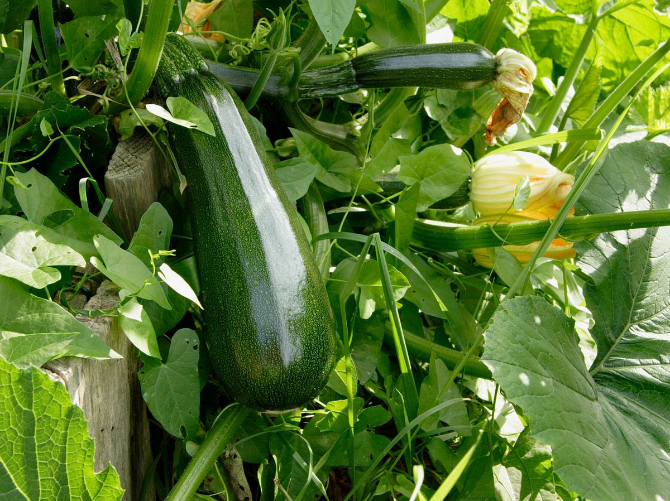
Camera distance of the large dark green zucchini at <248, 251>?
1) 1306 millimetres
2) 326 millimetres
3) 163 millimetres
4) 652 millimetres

4) 652 millimetres

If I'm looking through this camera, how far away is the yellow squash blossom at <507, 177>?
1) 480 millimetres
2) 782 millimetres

2) 782 millimetres

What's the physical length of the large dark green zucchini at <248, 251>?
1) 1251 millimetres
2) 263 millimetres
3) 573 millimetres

2) 263 millimetres

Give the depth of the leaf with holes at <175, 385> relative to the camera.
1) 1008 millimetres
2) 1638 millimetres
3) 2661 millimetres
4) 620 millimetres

4) 620 millimetres

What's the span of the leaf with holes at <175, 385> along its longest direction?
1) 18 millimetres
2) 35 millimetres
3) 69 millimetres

3) 69 millimetres

